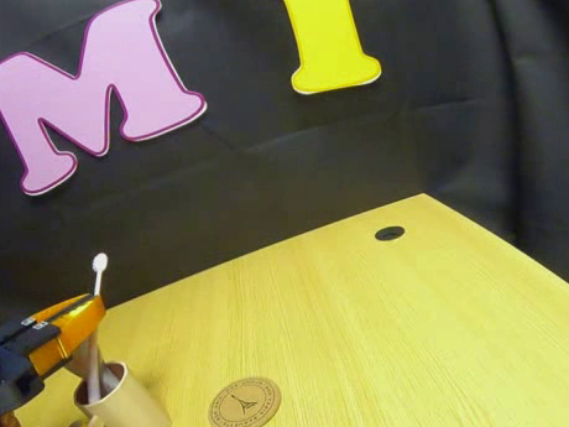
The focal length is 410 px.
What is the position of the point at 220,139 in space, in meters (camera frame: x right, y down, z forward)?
(-0.112, -0.154, 0.697)

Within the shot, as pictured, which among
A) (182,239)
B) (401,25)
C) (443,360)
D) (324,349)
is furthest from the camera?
(182,239)

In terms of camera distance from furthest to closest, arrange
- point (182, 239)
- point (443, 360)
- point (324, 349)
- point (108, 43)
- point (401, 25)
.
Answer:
point (182, 239)
point (401, 25)
point (108, 43)
point (324, 349)
point (443, 360)

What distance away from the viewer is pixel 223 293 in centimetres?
67.3

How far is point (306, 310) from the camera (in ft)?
1.743

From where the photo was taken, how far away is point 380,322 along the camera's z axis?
448 mm

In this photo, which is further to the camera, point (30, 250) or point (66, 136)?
point (30, 250)

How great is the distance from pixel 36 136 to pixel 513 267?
78.1 cm

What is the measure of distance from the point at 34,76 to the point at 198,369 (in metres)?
0.606

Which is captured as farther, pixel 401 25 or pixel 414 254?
pixel 401 25

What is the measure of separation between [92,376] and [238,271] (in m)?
0.427

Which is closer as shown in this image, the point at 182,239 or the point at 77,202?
the point at 77,202

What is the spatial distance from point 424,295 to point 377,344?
0.109 m

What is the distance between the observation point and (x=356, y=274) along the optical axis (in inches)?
23.03

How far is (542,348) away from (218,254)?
63.3 centimetres

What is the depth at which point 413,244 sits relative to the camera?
61.7cm

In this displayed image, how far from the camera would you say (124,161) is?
66.8 cm

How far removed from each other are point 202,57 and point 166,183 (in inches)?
10.47

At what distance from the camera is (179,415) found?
393mm

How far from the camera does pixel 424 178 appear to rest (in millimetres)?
815

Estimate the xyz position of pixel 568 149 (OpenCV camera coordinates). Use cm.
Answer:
(52.7, -18.0, 61.6)

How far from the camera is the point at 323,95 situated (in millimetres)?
698

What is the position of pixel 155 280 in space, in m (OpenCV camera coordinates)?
(-0.276, 0.151, 0.804)
